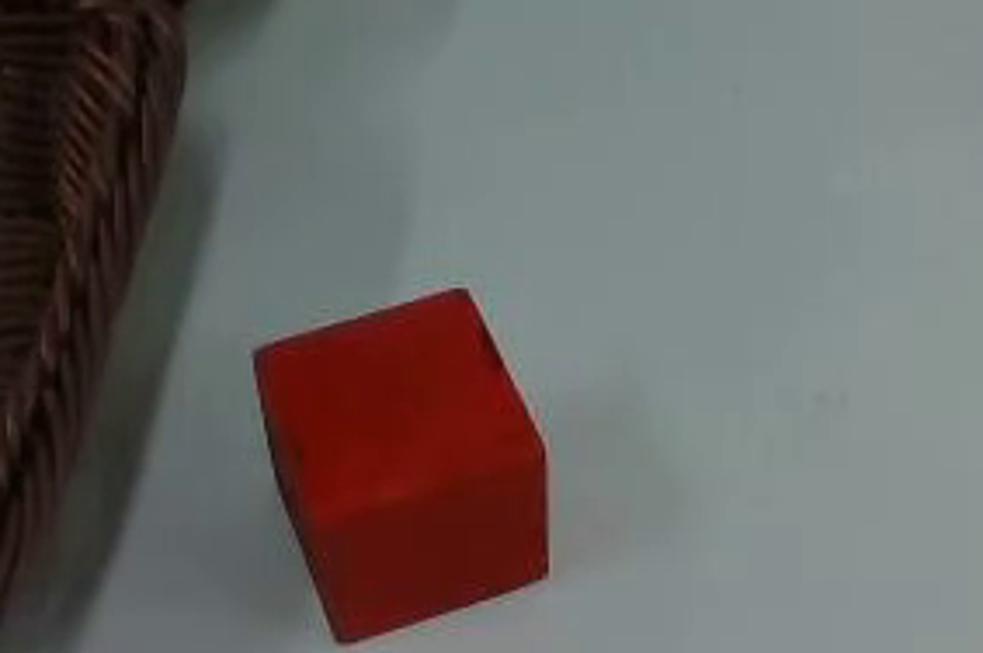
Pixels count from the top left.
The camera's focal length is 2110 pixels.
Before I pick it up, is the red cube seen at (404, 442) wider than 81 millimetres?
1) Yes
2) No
2
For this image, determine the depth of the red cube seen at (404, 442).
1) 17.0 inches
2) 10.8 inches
1
